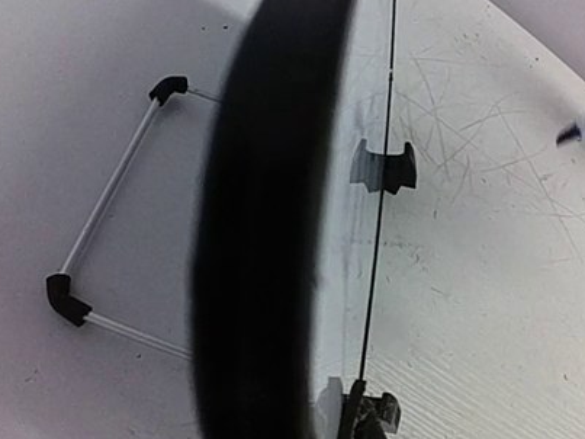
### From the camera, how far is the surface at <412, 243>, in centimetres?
approximately 31.1 centimetres

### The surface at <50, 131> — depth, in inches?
approximately 9.9 inches

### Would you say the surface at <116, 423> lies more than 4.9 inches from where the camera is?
yep

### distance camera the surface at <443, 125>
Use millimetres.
approximately 390 millimetres

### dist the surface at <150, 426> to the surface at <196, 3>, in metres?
approximately 0.300 metres

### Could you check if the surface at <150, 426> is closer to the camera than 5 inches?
nope

